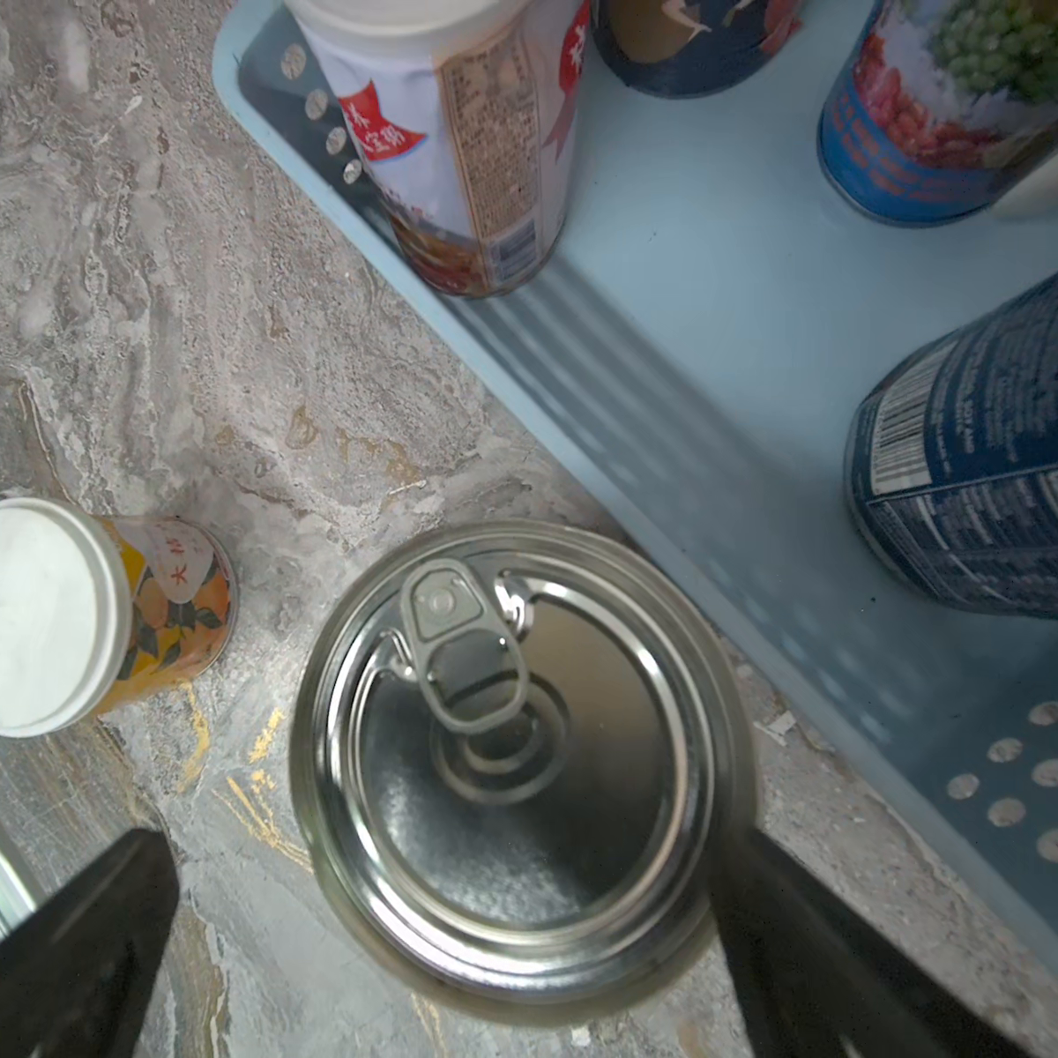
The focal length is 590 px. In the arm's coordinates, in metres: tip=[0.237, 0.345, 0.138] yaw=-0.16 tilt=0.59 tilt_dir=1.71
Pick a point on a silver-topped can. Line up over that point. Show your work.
Silver-topped can: pixel (519, 770)
Where the gripper would land: (472, 816)
Offset right in the image ~ 0.010 m
Offset up in the image ~ 0.010 m
Image right, in the arm's axes = (cos(yaw), sin(yaw)) = (cos(-0.16), sin(-0.16)) = (0.987, -0.159)
Image up, in the arm's axes = (-sin(yaw), cos(yaw)) = (0.159, 0.987)
Move = offset right * image right + offset up * image up = 0.010 * (0.987, -0.159) + 0.010 * (0.159, 0.987) = (0.011, 0.008) m
Target = tip + move = (0.237, 0.345) + (0.011, 0.008) = (0.248, 0.353) m
Distance to move = sqrt(0.011**2 + 0.008**2) = 0.014 m
Lined up to begin with (within 0.02 m)? 0.014 < 0.02, so yes
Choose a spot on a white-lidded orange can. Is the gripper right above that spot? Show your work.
White-lidded orange can: pixel (28, 614)
Where the gripper would land: (472, 816)
Offset right in the image ~ -0.136 m
Offset up in the image ~ 0.033 m
Image right, in the arm's axes = (cos(yaw), sin(yaw)) = (cos(-0.16), sin(-0.16)) = (0.987, -0.159)
Image up, in the arm's axes = (-sin(yaw), cos(yaw)) = (0.159, 0.987)
Move = offset right * image right + offset up * image up = -0.136 * (0.987, -0.159) + 0.033 * (0.159, 0.987) = (-0.129, 0.054) m
Target = tip + move = (0.237, 0.345) + (-0.129, 0.054) = (0.108, 0.399) m
Distance to move = sqrt((-0.129)**2 + 0.054**2) = 0.140 m
Lined up (within 0.02 m)? 0.140 >= 0.02, so no
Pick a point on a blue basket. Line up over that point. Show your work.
Blue basket: pixel (689, 302)
Where the gripper would land: (472, 816)
Offset right in the image ~ 0.063 m
Offset up in the image ~ 0.137 m
Image right, in the arm's axes = (cos(yaw), sin(yaw)) = (cos(-0.16), sin(-0.16)) = (0.987, -0.159)
Image up, in the arm's axes = (-sin(yaw), cos(yaw)) = (0.159, 0.987)
Move = offset right * image right + offset up * image up = 0.063 * (0.987, -0.159) + 0.137 * (0.159, 0.987) = (0.084, 0.125) m
Target = tip + move = (0.237, 0.345) + (0.084, 0.125) = (0.321, 0.470) m
Distance to move = sqrt(0.084**2 + 0.125**2) = 0.151 m
Lined up to begin with (within 0.02 m)? 0.151 >= 0.02, so no
